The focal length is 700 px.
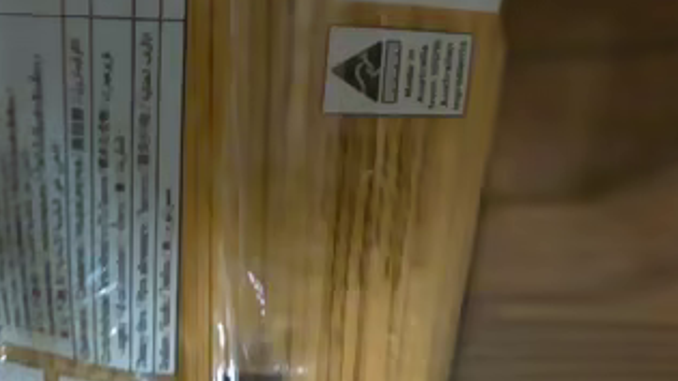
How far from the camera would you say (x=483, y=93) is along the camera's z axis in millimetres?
107

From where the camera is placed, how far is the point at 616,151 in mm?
134

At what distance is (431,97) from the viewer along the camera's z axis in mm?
102

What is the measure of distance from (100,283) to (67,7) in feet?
0.121

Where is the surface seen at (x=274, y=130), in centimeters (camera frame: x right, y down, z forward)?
(-0.9, -0.8, 9.4)

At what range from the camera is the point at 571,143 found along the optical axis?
13.3 cm

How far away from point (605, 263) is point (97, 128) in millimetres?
97

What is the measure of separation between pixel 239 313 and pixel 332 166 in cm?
2.4

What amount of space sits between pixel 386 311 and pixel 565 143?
0.049m

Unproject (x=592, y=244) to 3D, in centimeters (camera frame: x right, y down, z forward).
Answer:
(4.6, 1.0, 13.8)

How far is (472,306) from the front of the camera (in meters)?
0.139

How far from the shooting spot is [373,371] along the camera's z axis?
10.8cm

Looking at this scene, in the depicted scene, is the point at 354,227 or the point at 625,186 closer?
the point at 354,227

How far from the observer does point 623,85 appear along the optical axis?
13.1cm

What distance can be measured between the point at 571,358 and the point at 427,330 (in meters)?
0.046

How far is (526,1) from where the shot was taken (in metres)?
0.126

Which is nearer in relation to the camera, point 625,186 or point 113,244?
point 113,244

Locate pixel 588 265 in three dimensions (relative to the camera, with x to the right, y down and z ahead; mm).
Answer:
(46, 15, 139)

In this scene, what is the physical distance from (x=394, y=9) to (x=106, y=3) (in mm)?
37

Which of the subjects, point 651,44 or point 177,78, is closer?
point 177,78

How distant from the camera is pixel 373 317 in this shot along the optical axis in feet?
0.348
